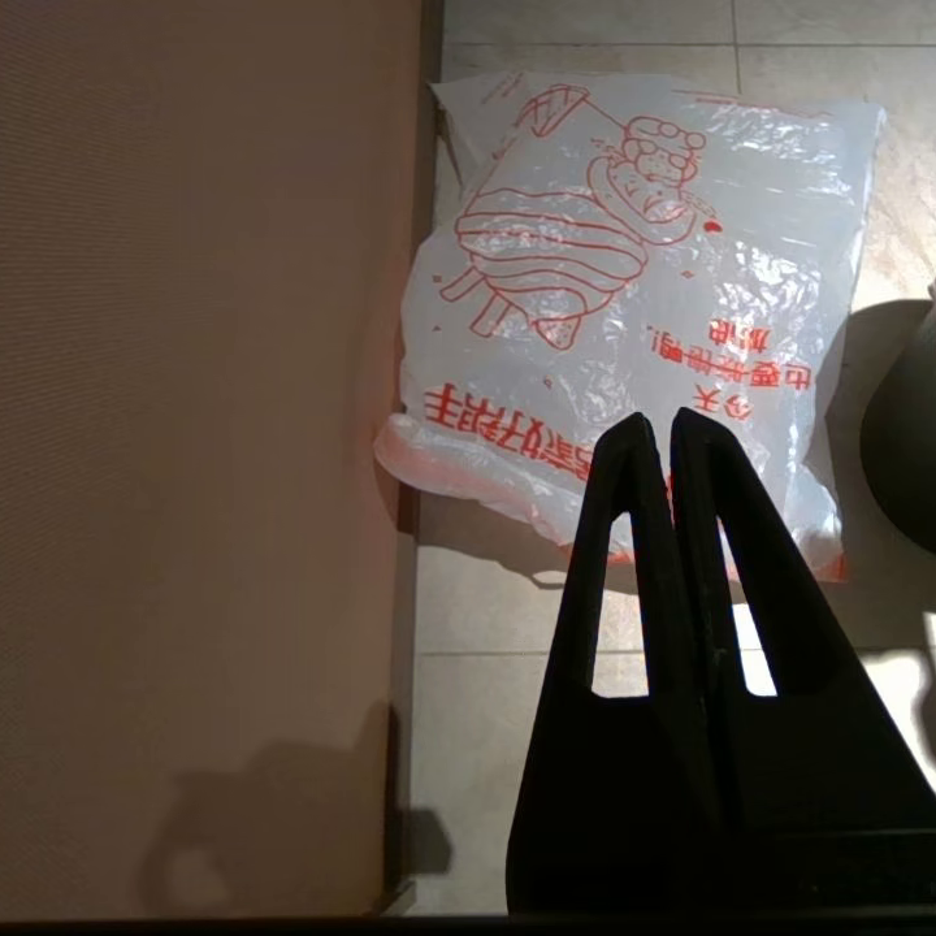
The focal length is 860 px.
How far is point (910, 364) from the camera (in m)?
0.651
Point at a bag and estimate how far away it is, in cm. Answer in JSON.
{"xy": [631, 284], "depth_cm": 68.6}
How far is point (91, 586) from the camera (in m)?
0.264
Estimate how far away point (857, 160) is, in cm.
80.7
